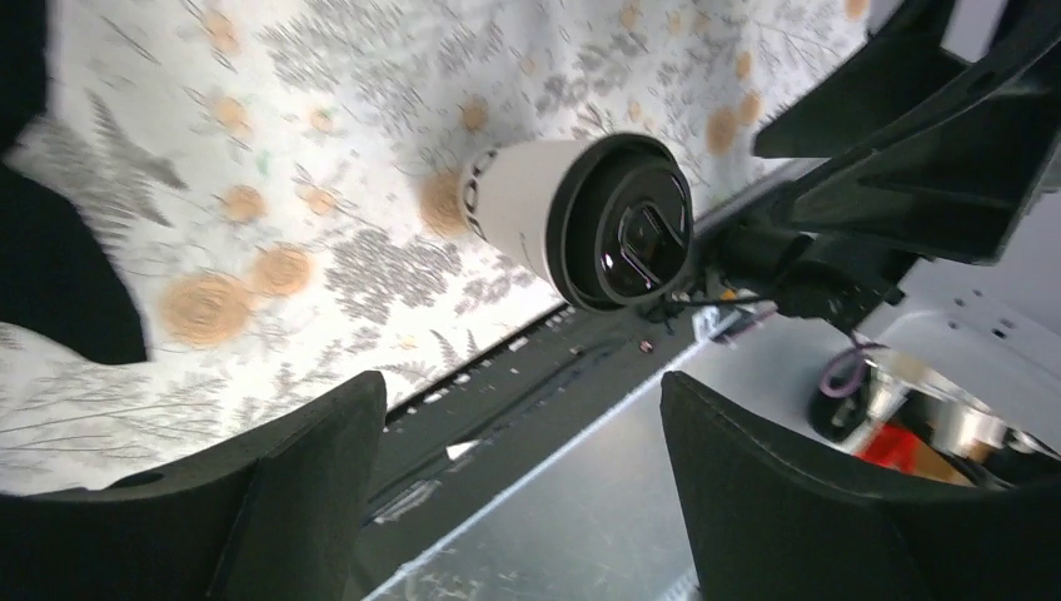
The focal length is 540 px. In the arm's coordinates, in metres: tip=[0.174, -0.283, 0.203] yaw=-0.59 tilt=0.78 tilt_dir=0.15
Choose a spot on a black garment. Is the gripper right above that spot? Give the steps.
Black garment: pixel (64, 294)
Going straight down, the gripper lands at: (318, 234)
Offset right in the image ≈ -0.109 m
Offset up in the image ≈ -0.006 m
Image right, in the arm's axes = (cos(yaw), sin(yaw)) = (cos(-0.59), sin(-0.59)) = (0.831, -0.556)
Image up, in the arm's axes = (-sin(yaw), cos(yaw)) = (0.556, 0.831)
Move = offset right × image right + offset up × image up = -0.109 × (0.831, -0.556) + (-0.006) × (0.556, 0.831) = (-0.094, 0.056) m
Target = tip + move = (0.174, -0.283) + (-0.094, 0.056) = (0.080, -0.227) m
Length of the move = √((-0.094)² + 0.056²) = 0.109 m
Lined up (within 0.02 m)? 0.109 ≥ 0.02, so no
